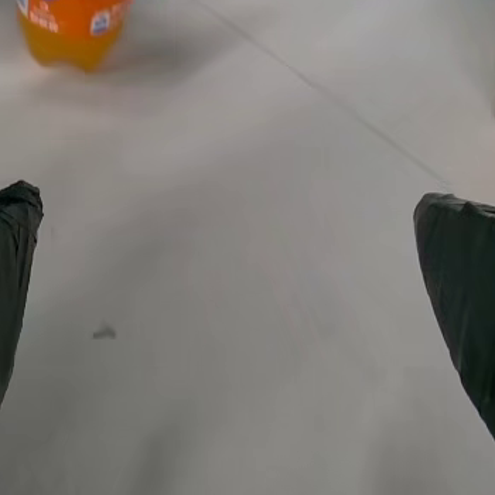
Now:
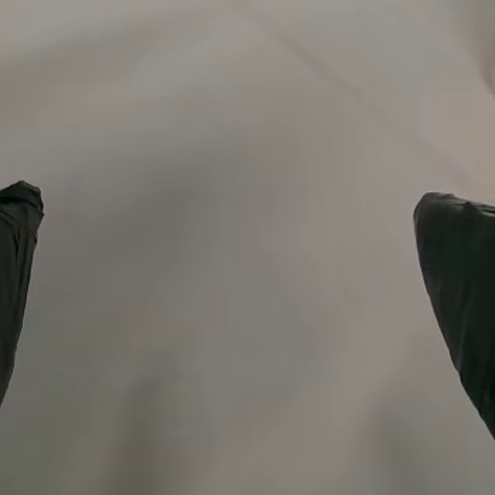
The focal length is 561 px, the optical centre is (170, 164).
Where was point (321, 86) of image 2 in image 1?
[347, 123]
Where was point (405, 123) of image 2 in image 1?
[424, 154]
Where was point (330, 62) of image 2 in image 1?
[353, 102]
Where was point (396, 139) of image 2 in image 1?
[418, 169]
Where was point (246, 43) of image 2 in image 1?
[277, 86]
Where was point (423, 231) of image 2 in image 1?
on the gripper
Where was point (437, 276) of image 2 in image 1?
on the gripper
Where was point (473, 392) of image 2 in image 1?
on the gripper
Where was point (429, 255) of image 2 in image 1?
on the gripper
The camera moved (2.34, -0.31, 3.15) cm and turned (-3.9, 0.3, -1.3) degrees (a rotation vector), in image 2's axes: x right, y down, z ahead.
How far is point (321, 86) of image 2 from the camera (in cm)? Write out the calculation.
In image 1: (347, 123)
Lens distortion: small
Corrected for the turn = (347, 123) rotated by (3.9, -0.3, 1.3) degrees = (346, 88)
Disparity in x = 346 − 321 = 25 px
Pixels from centre = 346 − 170 = 176 px
Depth = (focal length × move right − pixels from centre × move ahead) / disparity = (561 × 2.34 − 176 × 3.15) / 25 = (1312.74 − 554.4) / 25 = 758.34 / 25 = 30.3 cm
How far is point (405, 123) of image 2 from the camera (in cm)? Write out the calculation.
In image 1: (424, 154)
Lens distortion: small
Corrected for the turn = (424, 154) rotated by (3.9, -0.3, 1.3) degrees = (422, 122)
Disparity in x = 422 − 405 = 17 px
Pixels from centre = 422 − 170 = 252 px
Depth = (focal length × move right − pixels from centre × move ahead) / disparity = (561 × 2.34 − 252 × 3.15) / 17 = (1312.74 − 793.8) / 17 = 518.94 / 17 = 30.5 cm
